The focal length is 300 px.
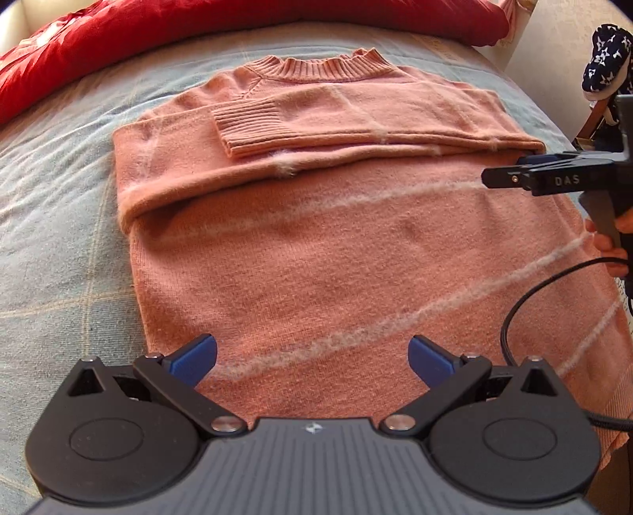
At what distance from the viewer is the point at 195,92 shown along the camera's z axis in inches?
10.51

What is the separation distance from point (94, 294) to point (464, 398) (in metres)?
0.220

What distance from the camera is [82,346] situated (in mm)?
149

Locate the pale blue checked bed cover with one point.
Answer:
(59,222)

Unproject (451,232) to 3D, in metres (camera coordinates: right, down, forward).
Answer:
(0.104, -0.026, 0.204)

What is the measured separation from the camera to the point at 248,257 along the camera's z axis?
0.182 metres

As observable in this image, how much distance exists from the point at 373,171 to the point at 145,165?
18.8cm

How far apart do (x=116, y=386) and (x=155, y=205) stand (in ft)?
0.451

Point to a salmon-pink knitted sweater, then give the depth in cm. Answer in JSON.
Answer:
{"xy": [317, 246], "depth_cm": 18.7}

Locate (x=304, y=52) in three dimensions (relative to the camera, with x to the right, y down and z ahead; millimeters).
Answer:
(-12, -307, 341)

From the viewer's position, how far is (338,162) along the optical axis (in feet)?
0.676

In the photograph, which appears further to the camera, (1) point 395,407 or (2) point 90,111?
(2) point 90,111

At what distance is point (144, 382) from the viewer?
78mm

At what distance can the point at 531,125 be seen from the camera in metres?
0.355

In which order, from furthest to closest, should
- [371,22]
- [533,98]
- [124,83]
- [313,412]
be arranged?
[533,98], [371,22], [124,83], [313,412]

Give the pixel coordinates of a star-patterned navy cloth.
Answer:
(605, 59)

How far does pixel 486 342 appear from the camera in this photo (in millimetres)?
170

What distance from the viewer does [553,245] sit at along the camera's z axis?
22.3 cm

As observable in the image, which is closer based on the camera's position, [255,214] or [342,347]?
[342,347]

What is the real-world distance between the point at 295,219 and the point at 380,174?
0.078 metres
